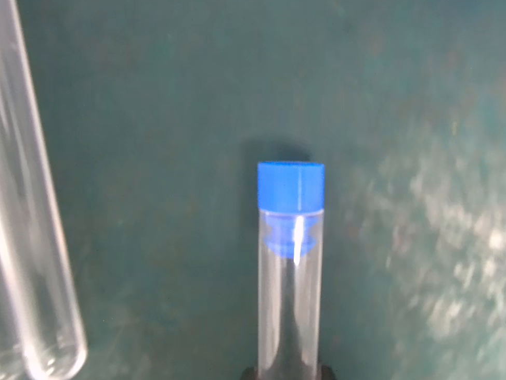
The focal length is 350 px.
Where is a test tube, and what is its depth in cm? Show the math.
Pixel: (292, 183)
Edges: (258, 340), (317, 340)
Span in the image = 317 − 258 = 59 px
True span ≈ 1.4 cm
Distance from the camera = focal length × true span ÷ span in the image = 350 × 1.4 ÷ 59 = 8.3 cm
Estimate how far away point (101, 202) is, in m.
0.091
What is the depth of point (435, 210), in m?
0.086
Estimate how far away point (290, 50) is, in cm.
8.3
